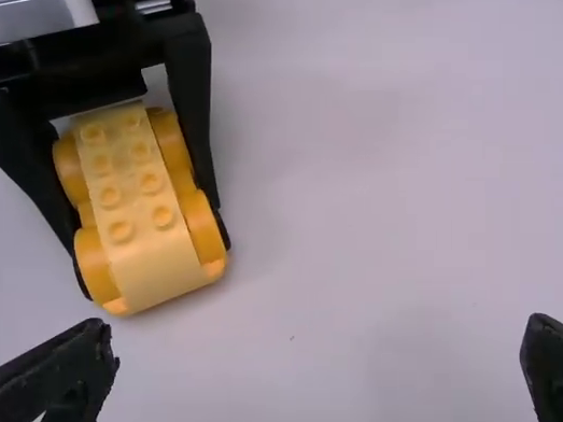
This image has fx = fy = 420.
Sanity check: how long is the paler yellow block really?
It's 0.090m long.
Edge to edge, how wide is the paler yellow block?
0.048m wide.
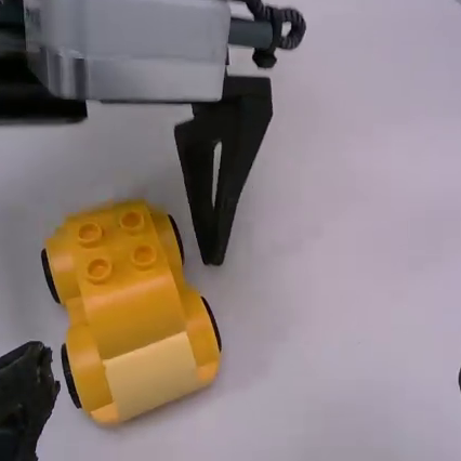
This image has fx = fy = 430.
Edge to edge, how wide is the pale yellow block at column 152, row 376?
0.031m wide.
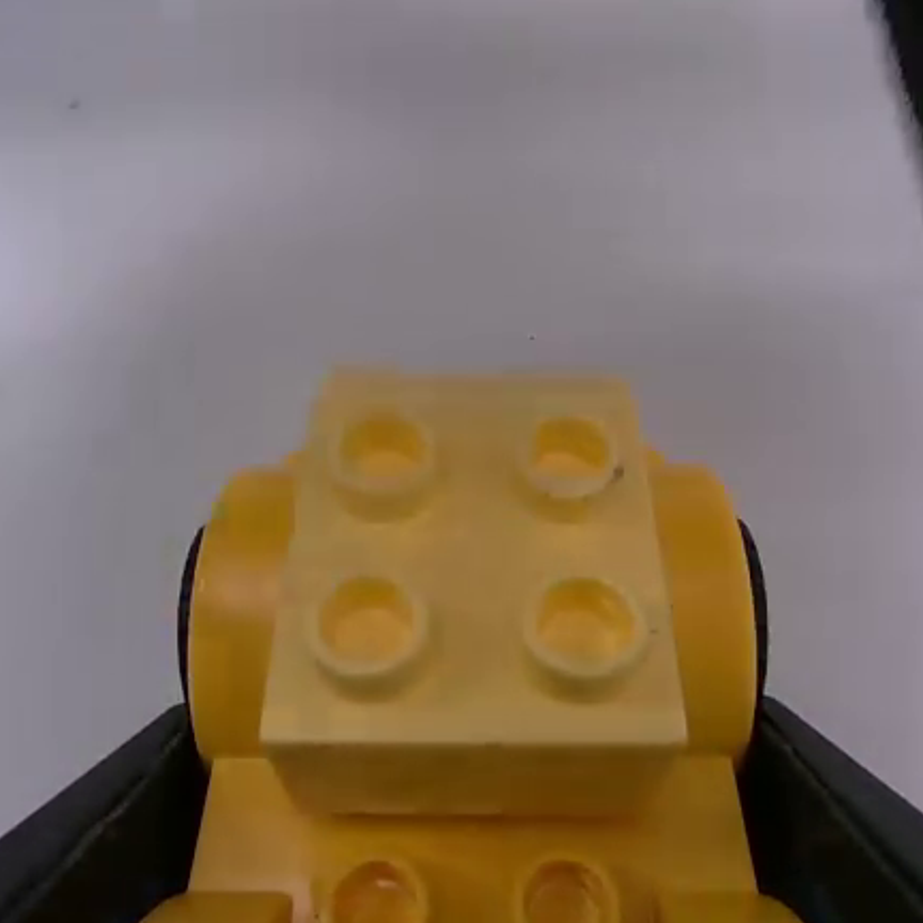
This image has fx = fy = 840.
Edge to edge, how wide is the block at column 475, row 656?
0.032m wide.
